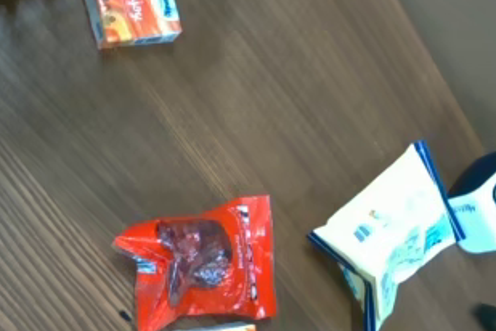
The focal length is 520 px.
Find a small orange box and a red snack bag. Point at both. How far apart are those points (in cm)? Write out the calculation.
Small orange box: pixel (130, 2), depth ~ 43.6 cm
Red snack bag: pixel (204, 256), depth ~ 42.6 cm
Gap across the image ~ 22.1 cm
Depth gap = 43.6 - 42.6 = 1.0 cm
Total distance = sqrt(gap across the image**2 + depth gap**2) = sqrt(22.1**2 + 1.0**2) = 22.1 cm
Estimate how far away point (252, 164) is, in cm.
51.7
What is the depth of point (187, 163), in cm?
48.0
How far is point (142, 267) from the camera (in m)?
0.43
